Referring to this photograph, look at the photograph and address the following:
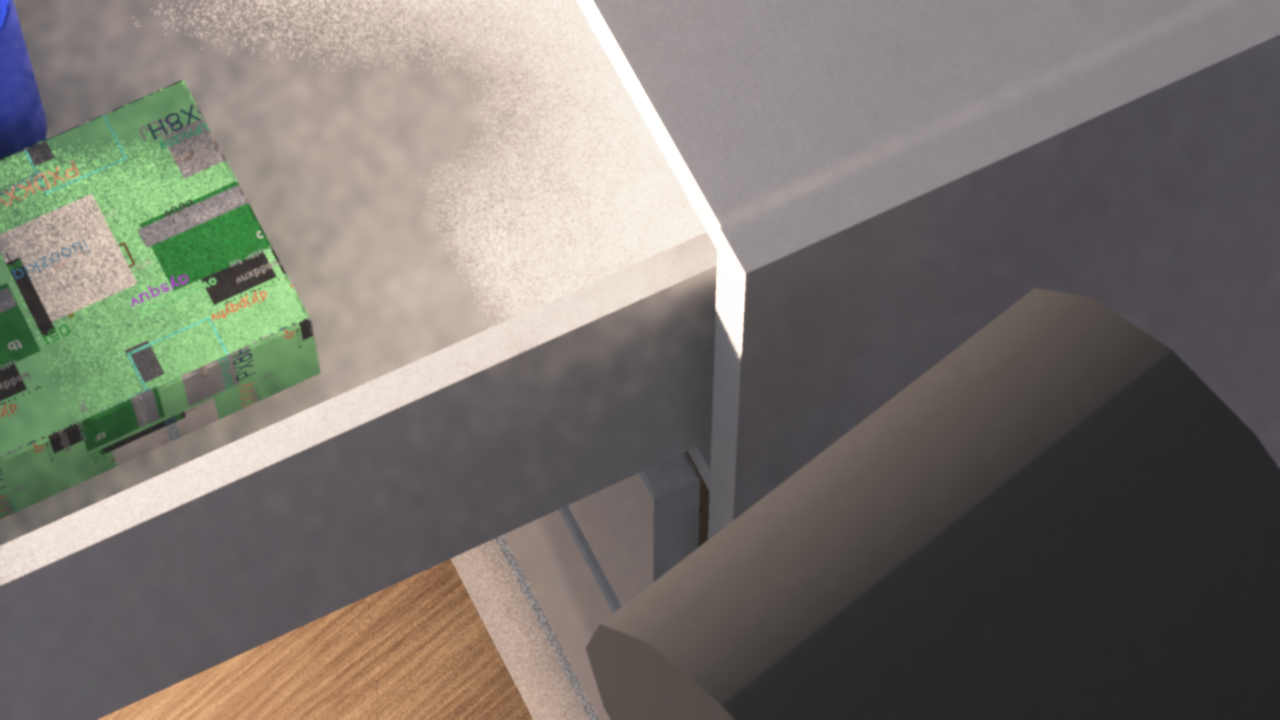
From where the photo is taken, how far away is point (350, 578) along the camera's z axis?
89.9 cm

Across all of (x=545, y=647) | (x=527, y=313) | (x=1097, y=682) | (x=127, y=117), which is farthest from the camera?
(x=545, y=647)

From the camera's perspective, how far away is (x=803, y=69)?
82.9 centimetres

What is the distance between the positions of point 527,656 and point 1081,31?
458mm

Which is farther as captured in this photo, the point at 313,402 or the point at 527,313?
the point at 313,402

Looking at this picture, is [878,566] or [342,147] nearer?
[878,566]

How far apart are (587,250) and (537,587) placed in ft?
0.777

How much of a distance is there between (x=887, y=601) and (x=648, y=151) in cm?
25.3

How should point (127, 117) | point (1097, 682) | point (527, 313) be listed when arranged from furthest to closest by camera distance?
point (127, 117), point (527, 313), point (1097, 682)

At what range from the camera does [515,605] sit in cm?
122.2

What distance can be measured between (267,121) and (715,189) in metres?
0.179

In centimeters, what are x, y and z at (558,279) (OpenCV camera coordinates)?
(-1.9, -1.9, 94.3)

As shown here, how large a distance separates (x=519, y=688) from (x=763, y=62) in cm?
49.4

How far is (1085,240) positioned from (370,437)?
162mm

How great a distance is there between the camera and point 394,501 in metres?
0.874

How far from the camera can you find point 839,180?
2.683ft

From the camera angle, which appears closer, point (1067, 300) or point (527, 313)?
point (1067, 300)

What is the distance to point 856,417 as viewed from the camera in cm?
90.4

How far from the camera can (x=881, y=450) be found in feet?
2.472

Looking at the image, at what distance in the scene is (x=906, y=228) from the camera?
82.7 cm

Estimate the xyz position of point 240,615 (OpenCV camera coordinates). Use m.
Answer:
(-0.087, 0.056, 0.888)

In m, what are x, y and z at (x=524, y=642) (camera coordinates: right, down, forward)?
(-0.035, 0.086, 1.237)

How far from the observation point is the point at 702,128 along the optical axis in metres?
0.823
